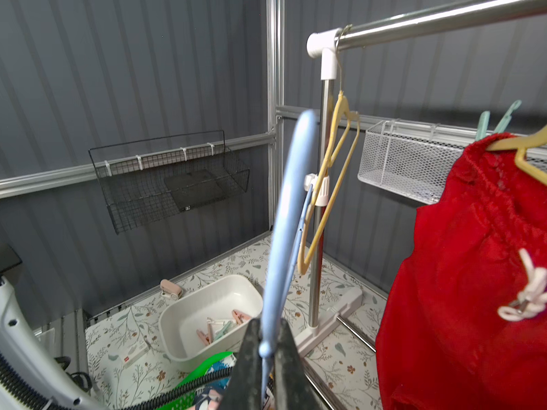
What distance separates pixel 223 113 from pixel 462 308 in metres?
0.733

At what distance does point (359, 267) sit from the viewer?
0.788 m

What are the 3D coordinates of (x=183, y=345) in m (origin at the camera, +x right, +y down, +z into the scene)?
(-0.225, 0.325, 0.571)

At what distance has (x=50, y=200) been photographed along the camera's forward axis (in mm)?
545

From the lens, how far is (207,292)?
64.8 centimetres

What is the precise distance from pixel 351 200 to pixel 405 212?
162mm

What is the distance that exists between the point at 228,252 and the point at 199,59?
2.045 ft

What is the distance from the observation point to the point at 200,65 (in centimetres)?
65.7

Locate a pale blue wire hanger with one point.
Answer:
[290, 212]

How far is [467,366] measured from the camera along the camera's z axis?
26.2 cm

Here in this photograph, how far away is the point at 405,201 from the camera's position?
1.991 feet

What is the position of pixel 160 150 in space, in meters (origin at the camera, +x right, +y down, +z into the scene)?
(-0.329, -0.149, 0.660)

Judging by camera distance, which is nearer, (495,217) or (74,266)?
(495,217)

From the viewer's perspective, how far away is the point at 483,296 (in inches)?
10.47

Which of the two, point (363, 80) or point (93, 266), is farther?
point (93, 266)

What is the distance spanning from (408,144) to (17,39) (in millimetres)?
788

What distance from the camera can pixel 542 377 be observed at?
0.191 m

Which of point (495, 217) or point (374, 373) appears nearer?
point (495, 217)
